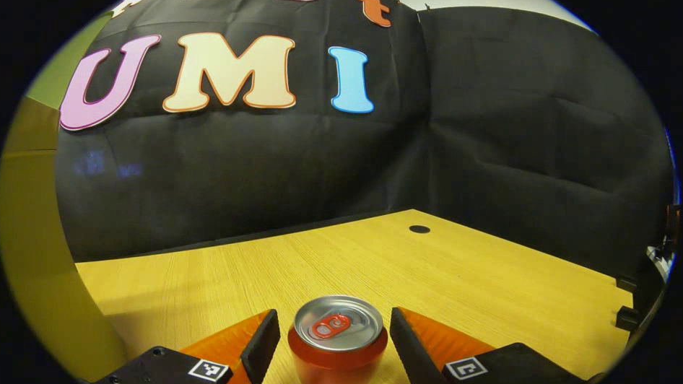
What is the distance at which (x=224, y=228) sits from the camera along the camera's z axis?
532 millimetres

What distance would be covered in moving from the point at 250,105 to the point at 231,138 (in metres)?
0.110

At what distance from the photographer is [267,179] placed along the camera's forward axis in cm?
57.5

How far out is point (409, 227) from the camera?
22.19 inches

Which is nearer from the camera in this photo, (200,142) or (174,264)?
(174,264)

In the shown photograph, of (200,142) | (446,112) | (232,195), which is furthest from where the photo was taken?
(446,112)

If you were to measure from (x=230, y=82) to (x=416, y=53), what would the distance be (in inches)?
28.51

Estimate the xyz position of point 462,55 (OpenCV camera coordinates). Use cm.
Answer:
(48.2, -63.4, 66.2)

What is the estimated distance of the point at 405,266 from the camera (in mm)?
371

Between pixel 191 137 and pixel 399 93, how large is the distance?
0.674 m

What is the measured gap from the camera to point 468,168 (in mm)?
743

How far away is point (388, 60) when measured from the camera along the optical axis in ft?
2.253

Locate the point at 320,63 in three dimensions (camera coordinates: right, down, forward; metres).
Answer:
(-0.060, -0.442, 0.583)

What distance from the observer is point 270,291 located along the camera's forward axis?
29.4cm

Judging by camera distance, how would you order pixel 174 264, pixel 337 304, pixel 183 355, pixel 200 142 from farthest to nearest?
pixel 200 142, pixel 174 264, pixel 337 304, pixel 183 355

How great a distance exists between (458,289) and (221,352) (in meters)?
0.336

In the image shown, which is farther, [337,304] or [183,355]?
[337,304]

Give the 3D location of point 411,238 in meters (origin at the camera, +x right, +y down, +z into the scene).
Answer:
(0.163, 0.119, 0.497)

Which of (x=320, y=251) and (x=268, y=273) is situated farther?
(x=320, y=251)

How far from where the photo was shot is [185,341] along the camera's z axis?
163 mm

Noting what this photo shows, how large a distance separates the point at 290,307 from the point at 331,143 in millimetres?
512

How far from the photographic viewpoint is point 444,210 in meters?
0.832

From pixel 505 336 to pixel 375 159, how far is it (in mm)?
651
